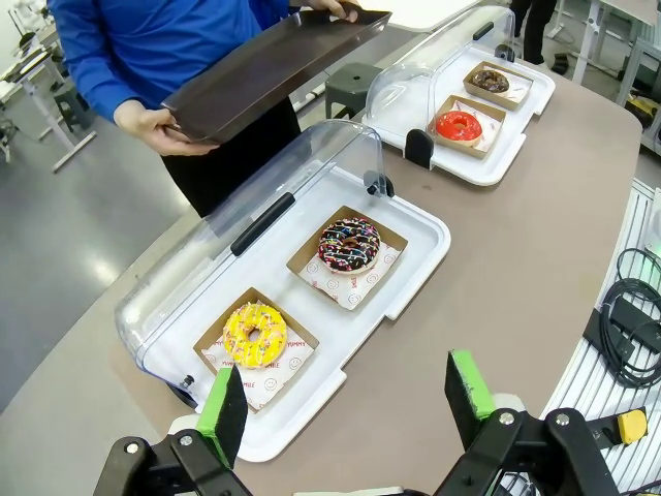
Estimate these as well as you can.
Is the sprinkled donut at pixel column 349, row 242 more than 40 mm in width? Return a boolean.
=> True
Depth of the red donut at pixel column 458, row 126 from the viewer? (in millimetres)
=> 668
